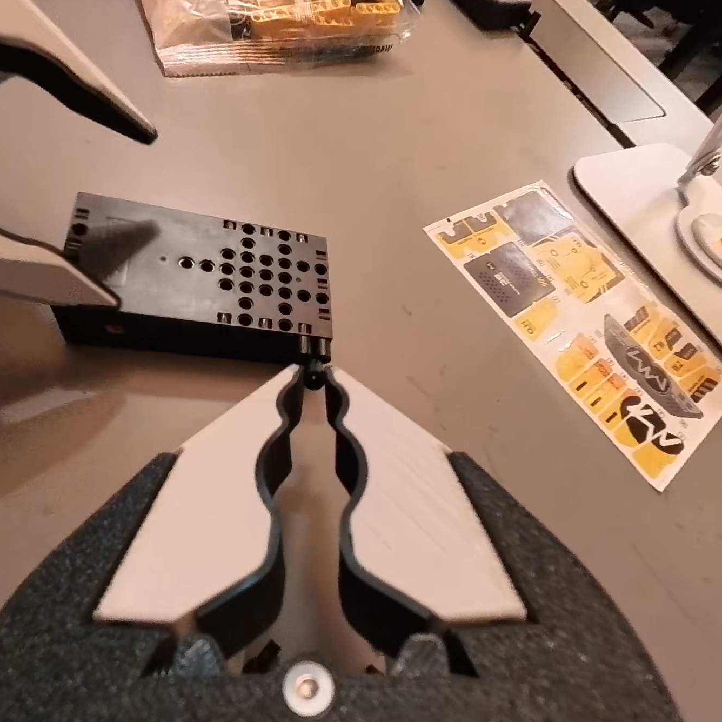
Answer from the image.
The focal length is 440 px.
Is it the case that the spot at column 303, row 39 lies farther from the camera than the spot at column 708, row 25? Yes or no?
no
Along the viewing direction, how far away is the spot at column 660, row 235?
about 35.9 centimeters
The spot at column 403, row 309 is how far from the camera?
about 23.8 centimeters
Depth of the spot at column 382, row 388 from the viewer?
about 20.7 centimeters
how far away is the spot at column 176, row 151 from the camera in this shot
about 24.1 centimeters
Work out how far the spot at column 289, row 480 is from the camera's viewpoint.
about 16.7 centimeters
